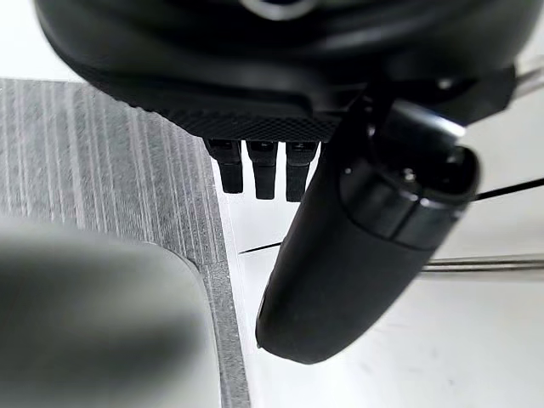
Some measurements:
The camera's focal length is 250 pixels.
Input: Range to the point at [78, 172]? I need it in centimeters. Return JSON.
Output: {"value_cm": 51.1}
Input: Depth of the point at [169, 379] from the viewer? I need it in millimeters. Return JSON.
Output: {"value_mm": 123}
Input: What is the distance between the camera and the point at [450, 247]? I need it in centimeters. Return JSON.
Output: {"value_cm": 12.2}
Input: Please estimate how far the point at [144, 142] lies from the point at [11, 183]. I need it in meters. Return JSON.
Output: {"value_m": 0.248}
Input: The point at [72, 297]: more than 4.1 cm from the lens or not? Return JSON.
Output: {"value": true}
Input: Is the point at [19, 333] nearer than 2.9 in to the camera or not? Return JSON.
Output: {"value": false}
